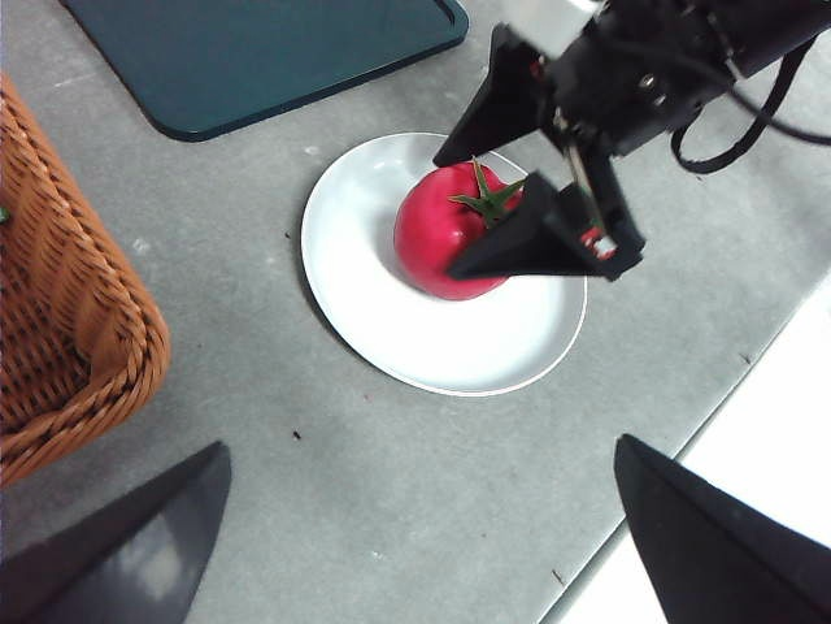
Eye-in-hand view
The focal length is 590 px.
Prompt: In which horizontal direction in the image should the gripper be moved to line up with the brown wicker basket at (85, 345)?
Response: left

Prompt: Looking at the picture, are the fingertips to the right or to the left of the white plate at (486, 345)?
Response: left

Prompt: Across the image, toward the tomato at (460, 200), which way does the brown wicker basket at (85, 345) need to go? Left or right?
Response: right

